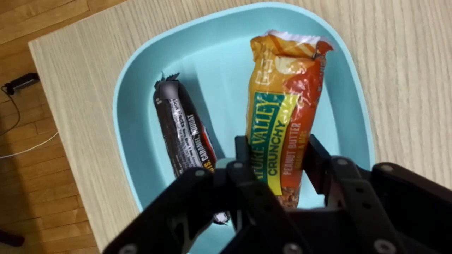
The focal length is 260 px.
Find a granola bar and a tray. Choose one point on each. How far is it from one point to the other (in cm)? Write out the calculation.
Granola bar: pixel (282, 102), depth ≈ 13.7 cm
Tray: pixel (226, 85), depth ≈ 21.8 cm
Gap across the image ≈ 3.7 cm
Depth gap = 21.8 − 13.7 = 8.1 cm
Straight-line distance = √(gap across the image² + depth gap²) = √(3.7² + 8.1²) = 8.9 cm
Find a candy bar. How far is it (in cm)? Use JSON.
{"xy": [185, 134], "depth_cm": 19.8}
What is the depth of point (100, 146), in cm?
24.5
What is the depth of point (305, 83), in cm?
13.3
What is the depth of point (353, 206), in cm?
8.7
